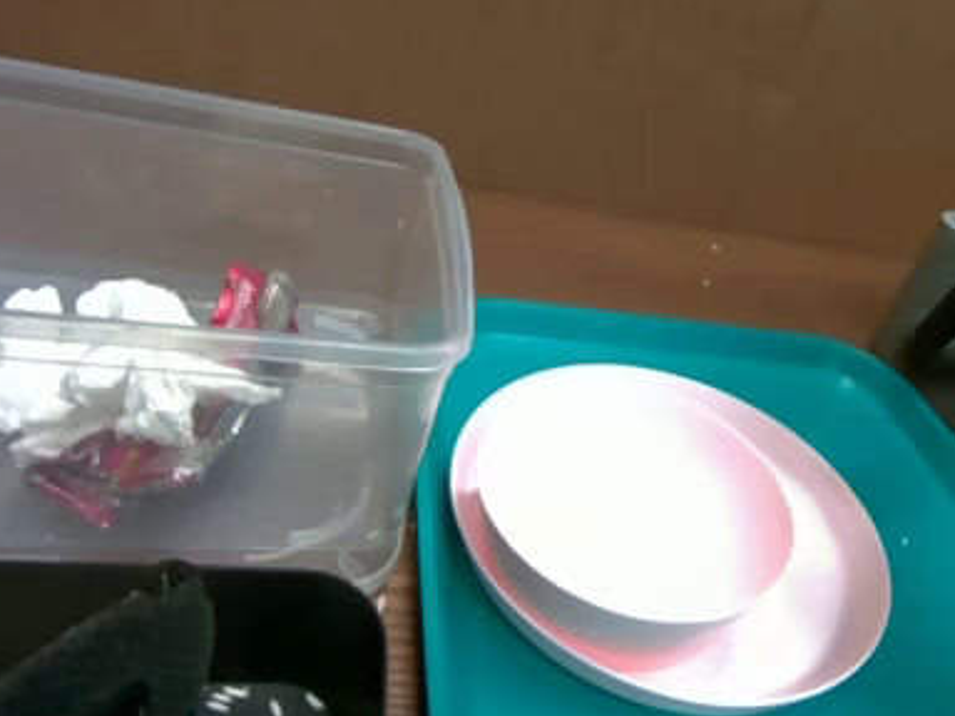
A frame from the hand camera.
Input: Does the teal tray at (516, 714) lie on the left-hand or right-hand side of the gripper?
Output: Hmm, left.
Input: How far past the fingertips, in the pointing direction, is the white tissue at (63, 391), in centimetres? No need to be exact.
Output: About 12 centimetres.
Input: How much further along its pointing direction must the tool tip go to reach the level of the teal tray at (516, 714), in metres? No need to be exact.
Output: The teal tray at (516, 714) is 0.11 metres ahead.
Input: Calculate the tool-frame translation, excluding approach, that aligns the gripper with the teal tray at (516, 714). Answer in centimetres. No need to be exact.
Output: To line the gripper up with the teal tray at (516, 714) in its own frame, it should move 3 centimetres to the left and 16 centimetres down.
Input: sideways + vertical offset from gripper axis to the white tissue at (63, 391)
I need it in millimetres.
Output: The gripper should go 145 millimetres to the left and 41 millimetres down.
